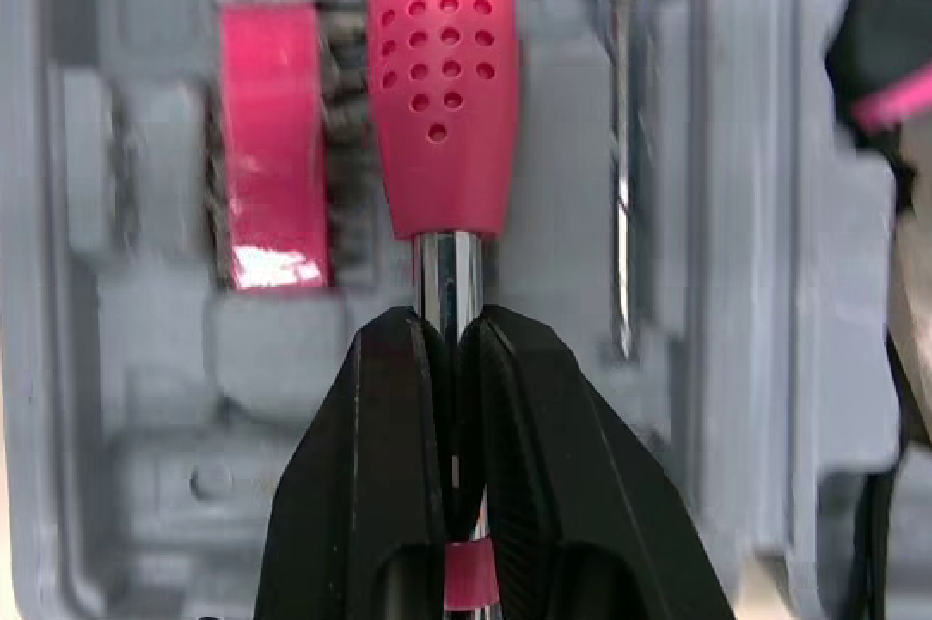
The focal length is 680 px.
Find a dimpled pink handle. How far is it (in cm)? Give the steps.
Pixel: (444, 45)
Opposite edges: (370, 42), (516, 42)
Apparent size = 516 - 370 = 146 px
Physical size ≈ 2.1 cm
Depth = focal length * physical size / apparent size = 680 * 2.1 / 146 = 9.8 cm
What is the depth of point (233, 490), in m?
0.125
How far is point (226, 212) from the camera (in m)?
0.115
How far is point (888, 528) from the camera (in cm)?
11.4
